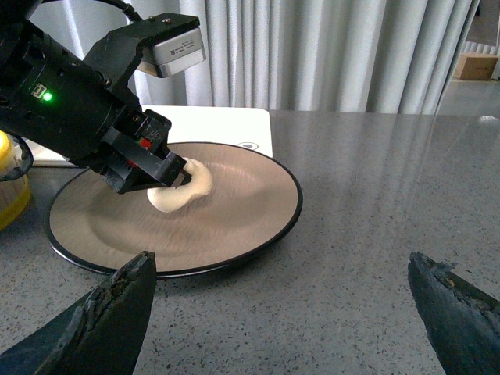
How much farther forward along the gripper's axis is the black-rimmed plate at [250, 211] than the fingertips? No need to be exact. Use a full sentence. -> For the fingertips to be even with the black-rimmed plate at [250, 211], the arm must advance 174 millimetres.
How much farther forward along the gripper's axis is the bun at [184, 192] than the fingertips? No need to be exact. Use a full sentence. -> For the fingertips to be even with the bun at [184, 192], the arm must advance 172 millimetres.
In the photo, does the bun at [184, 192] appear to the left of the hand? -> Yes
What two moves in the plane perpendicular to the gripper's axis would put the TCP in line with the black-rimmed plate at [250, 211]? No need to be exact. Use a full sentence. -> The in-plane displacement from the gripper axis to the black-rimmed plate at [250, 211] amounts to 9 millimetres to the left and 97 millimetres down.
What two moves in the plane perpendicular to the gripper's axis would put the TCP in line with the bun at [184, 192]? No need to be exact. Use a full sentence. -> In the tool frame, pointing the fingers straight at the bun at [184, 192] calls for a shift of 69 millimetres to the left and 75 millimetres down.
